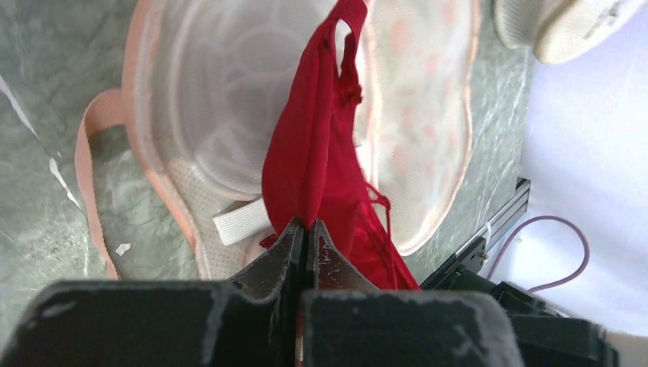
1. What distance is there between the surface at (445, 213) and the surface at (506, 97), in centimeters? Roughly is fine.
It's about 20 centimeters.
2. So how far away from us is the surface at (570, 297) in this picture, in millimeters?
683 millimeters.
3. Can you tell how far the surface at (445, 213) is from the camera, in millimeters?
426 millimeters.
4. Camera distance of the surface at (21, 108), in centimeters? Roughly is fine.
Looks like 15 centimeters.
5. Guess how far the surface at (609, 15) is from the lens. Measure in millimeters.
Estimated at 346 millimeters.
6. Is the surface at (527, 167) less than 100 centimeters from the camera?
yes
